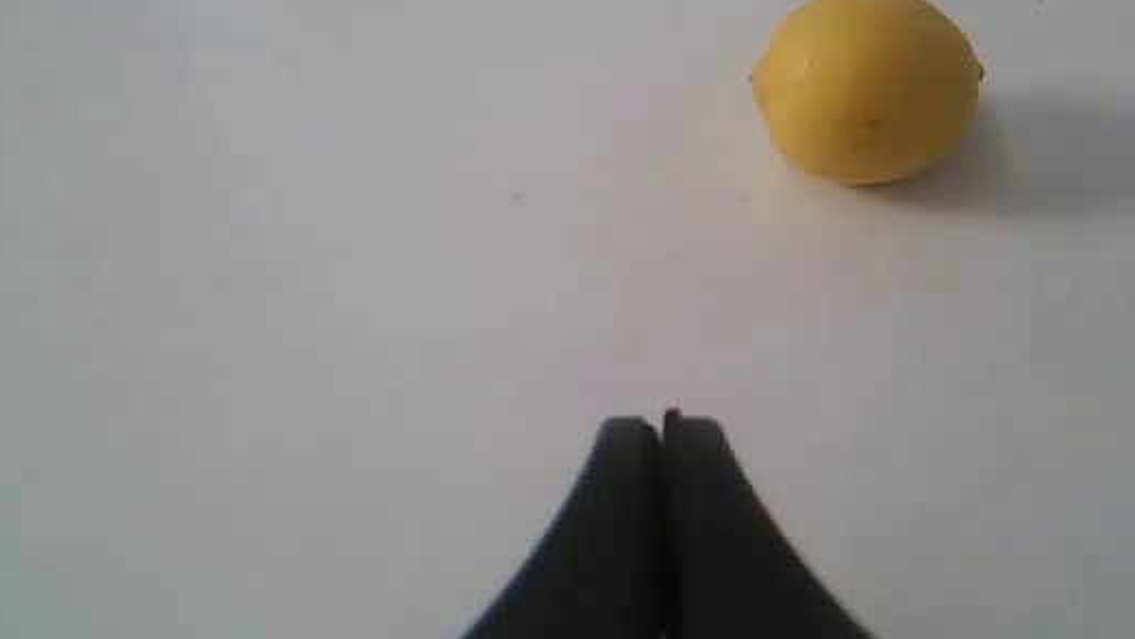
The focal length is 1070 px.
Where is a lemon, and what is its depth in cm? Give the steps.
Pixel: (866, 85)
Edges: (771, 134), (966, 37)
Size in the image = sqrt((966 - 771)^2 + (134 - 37)^2) = 218 px
Real size: about 5.9 cm
Distance from the camera = focal length * real size / size in the image = 1070 * 5.9 / 218 = 29.0 cm
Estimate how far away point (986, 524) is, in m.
0.239
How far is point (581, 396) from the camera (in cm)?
26.8
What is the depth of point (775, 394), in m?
0.267
